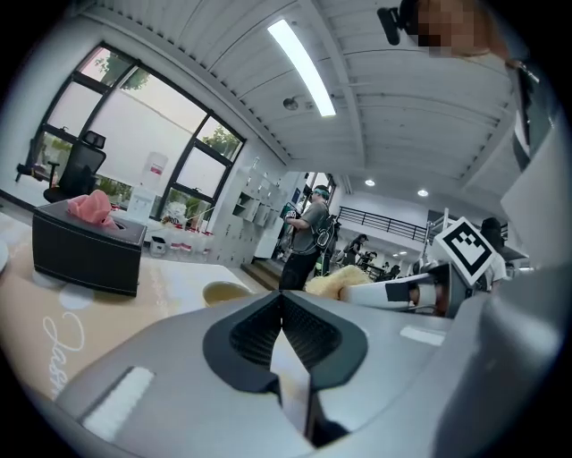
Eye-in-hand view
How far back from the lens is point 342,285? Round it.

6 in

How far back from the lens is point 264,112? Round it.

82 in

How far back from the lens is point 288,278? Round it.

57 in

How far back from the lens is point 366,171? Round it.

89 in

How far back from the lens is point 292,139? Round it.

104 in

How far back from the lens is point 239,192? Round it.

86 in

